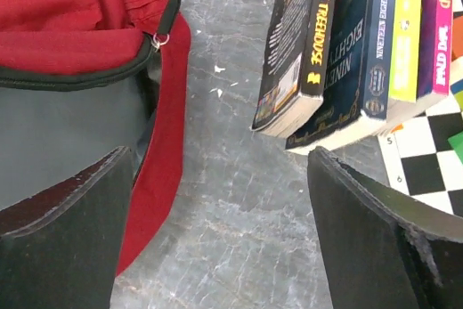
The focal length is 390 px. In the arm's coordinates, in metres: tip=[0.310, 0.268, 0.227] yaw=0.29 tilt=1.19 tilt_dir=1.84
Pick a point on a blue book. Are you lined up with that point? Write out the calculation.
Blue book: at (347, 119)
Going straight down, the gripper lands at: (212, 197)
Offset right in the image ~ 0.088 m
Offset up in the image ~ 0.042 m
Image right, in the arm's axes = (cos(yaw), sin(yaw)) = (cos(0.29), sin(0.29)) = (0.958, 0.286)
Image up, in the arm's axes = (-sin(yaw), cos(yaw)) = (-0.286, 0.958)
Move = offset right * image right + offset up * image up = 0.088 * (0.958, 0.286) + 0.042 * (-0.286, 0.958) = (0.072, 0.065) m
New position = tip + move = (0.310, 0.268) + (0.072, 0.065) = (0.382, 0.333) m
Distance to move = sqrt(0.072**2 + 0.065**2) = 0.097 m
Lined up (within 0.02 m)? 0.097 >= 0.02, so no
